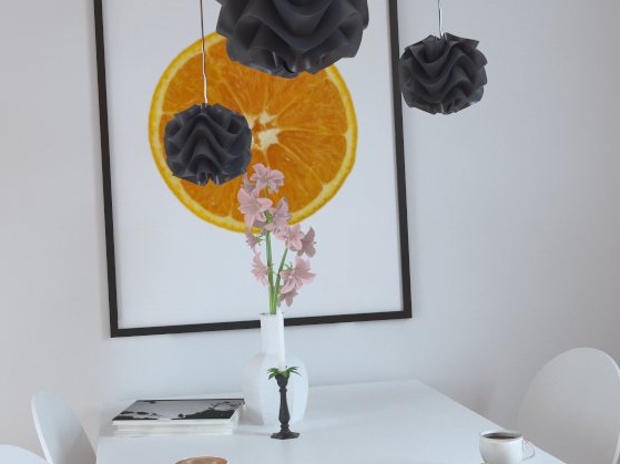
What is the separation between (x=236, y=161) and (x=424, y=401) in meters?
0.84

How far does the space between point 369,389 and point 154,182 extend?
77 centimetres

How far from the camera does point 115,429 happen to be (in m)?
2.11

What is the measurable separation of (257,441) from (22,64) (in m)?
1.15

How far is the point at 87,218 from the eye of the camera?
2.50 metres

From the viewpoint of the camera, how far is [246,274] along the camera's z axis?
8.45 feet

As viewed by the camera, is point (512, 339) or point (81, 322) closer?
point (81, 322)

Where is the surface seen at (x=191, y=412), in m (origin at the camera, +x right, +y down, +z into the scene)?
(-0.26, 0.39, 2.13)

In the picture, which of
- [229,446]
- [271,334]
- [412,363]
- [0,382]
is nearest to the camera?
[229,446]

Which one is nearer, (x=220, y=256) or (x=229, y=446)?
(x=229, y=446)

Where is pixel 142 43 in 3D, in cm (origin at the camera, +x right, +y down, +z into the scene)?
(-43, -49, 251)

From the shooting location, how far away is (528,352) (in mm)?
2741

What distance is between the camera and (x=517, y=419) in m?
2.74

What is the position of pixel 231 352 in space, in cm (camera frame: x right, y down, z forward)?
(-21, 32, 258)

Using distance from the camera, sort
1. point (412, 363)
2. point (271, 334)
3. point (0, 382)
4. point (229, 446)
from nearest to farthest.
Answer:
point (229, 446)
point (271, 334)
point (0, 382)
point (412, 363)

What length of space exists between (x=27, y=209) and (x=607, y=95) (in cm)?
160

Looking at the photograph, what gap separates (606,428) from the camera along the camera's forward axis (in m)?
2.28

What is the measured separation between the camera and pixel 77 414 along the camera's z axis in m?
2.51

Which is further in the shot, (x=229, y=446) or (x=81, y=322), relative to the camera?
(x=81, y=322)

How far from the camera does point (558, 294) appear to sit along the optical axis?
9.04 feet

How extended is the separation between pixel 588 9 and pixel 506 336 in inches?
36.5

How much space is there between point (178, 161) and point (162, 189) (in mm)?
709

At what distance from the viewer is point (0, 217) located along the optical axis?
2.46 meters
